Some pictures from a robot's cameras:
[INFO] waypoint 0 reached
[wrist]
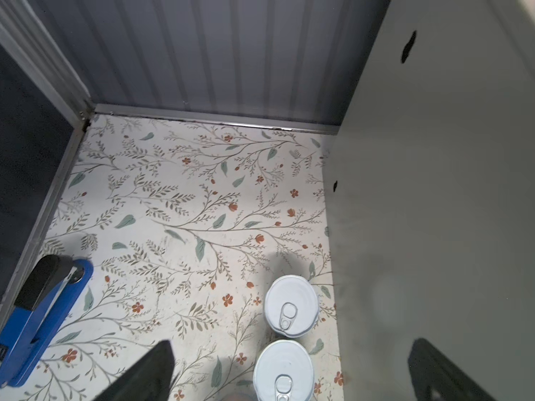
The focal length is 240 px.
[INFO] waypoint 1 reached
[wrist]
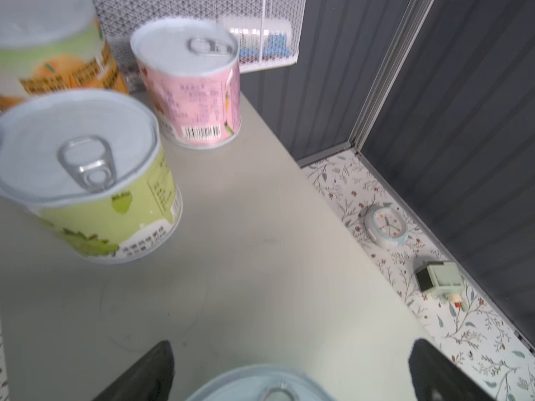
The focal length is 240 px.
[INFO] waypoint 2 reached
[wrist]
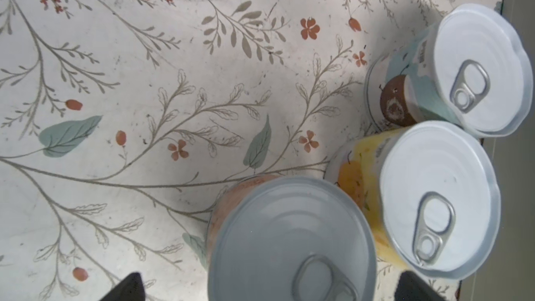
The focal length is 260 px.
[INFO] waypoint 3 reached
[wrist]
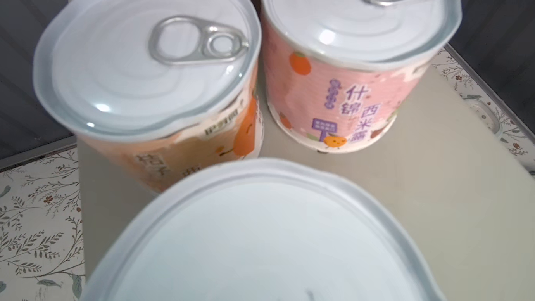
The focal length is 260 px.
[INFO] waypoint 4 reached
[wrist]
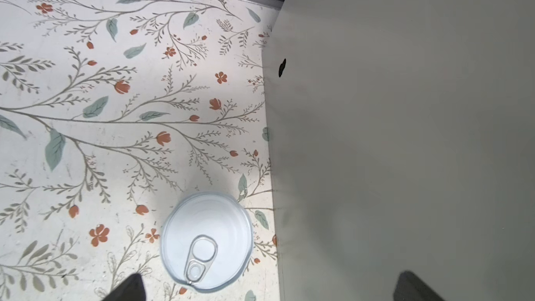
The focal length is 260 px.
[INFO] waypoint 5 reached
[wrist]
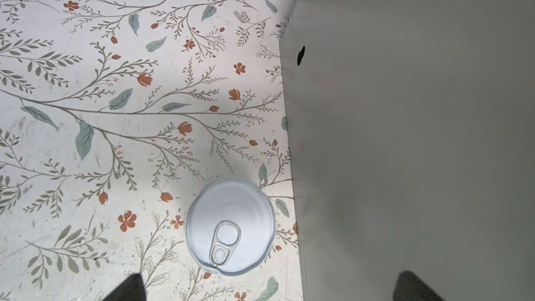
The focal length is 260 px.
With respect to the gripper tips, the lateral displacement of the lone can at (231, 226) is 3.0 cm to the left.
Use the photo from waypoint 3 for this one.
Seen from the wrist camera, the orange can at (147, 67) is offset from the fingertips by 4.0 cm to the left.
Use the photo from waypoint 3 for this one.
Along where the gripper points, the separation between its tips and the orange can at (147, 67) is 2.7 cm.
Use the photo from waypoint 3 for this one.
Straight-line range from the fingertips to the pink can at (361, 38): 9.0 cm.
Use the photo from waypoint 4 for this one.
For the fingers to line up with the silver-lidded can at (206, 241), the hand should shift 5.0 cm to the left.
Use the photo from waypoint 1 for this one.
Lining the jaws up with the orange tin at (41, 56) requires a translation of 13.2 cm to the left and 10.1 cm up.
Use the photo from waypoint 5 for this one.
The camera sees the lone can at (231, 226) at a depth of 21.7 cm.
